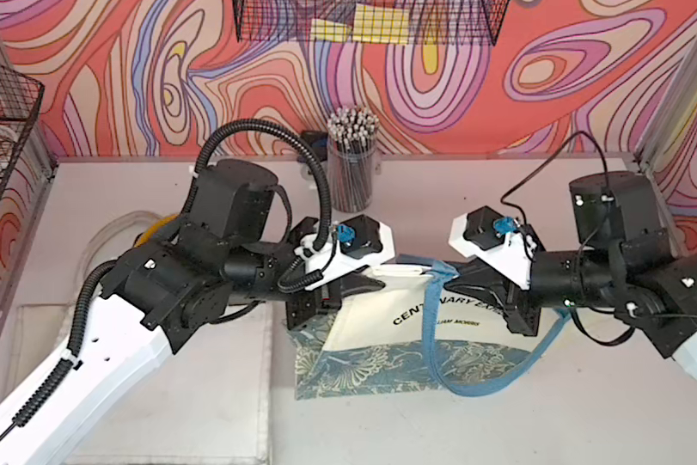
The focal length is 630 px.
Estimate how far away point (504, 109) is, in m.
1.19
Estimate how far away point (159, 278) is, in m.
0.50
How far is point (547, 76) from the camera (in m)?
1.14
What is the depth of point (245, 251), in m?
0.58
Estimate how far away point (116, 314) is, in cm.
48.5
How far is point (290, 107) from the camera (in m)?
1.19
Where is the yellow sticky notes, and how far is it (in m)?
(370, 23), 0.933 m
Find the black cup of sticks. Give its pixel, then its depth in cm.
(354, 131), 101.7 cm
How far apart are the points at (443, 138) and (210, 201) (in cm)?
79.4
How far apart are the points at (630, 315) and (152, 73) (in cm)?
88.6
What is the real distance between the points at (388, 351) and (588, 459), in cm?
33.9
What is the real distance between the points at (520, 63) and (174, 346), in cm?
86.1
